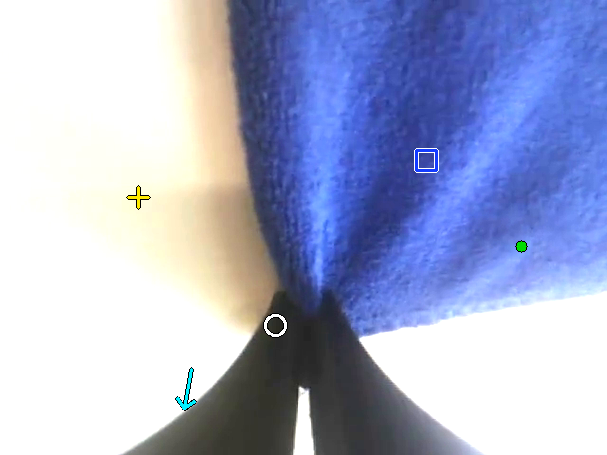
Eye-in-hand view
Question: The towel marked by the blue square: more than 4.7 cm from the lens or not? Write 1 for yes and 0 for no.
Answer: 1

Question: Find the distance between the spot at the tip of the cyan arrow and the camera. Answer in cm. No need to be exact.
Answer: 13 cm.

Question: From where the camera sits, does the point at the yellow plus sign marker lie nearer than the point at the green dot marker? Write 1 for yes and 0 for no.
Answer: 1

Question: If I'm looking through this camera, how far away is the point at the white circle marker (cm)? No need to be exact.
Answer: 10 cm.

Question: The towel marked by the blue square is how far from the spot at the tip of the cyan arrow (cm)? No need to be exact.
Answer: 9 cm.

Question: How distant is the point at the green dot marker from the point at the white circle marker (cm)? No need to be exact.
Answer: 7 cm.

